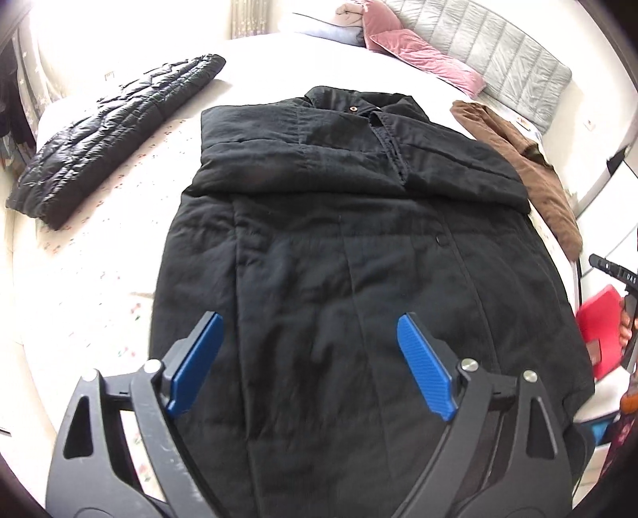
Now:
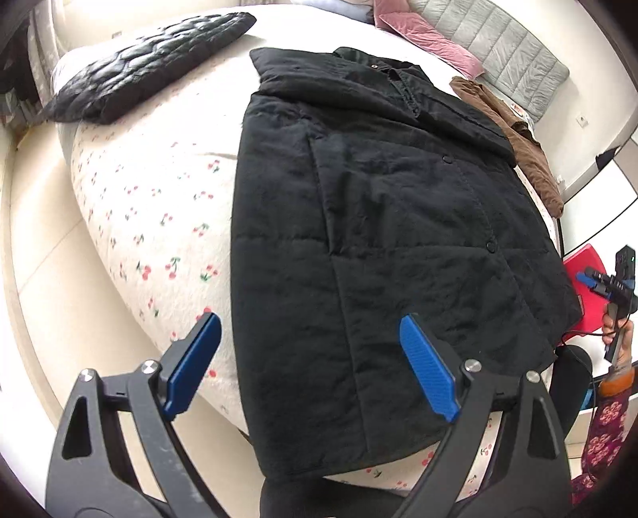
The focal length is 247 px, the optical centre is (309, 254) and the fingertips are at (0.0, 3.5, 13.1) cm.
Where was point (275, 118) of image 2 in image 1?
[200, 235]
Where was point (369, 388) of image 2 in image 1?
out of view
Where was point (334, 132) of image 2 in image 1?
[280, 238]
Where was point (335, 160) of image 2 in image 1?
[264, 308]
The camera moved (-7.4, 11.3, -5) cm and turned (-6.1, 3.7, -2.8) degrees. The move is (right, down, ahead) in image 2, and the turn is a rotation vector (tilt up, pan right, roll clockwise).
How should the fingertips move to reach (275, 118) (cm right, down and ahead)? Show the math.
Match in image 1: (200, 235)
Lens distortion: large, but it mostly cancels out here
Corrected for the turn = (200, 235) rotated by (6.1, -3.7, 2.8) degrees = (180, 201)
Shift in x = 180 − 275 = -95 px
Pixels from centre = 180 − 309 = -129 px
Depth = (focal length × move right − pixels from centre × move ahead) ÷ shift = (247 × (-7.4) − (-129) × (-5)) ÷ (-95) = (-1827.8 − 645) ÷ (-95) = -2472.8 ÷ (-95) = 26.0 cm
Right of the camera ≈ -4.0 cm
Down from the camera ≈ -16.2 cm
Offset = (right, down, depth) − fingertips = (-4.0, -16.2, 26.0) − (0.0, 3.5, 13.1) = (-4.0, -19.7, 12.9) cm
Between the fingers? no
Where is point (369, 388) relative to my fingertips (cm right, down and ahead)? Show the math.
Match in image 1: out of view, so can't triangulate
Depth ≈ 15.2 cm
Right of the camera ≈ 4.3 cm
Down from the camera ≈ 9.4 cm
Offset = (right, down, depth) − fingertips = (4.3, 9.4, 15.2) − (0.0, 3.5, 13.1) = (4.3, 5.9, 2.1) cm
Between the fingers? no
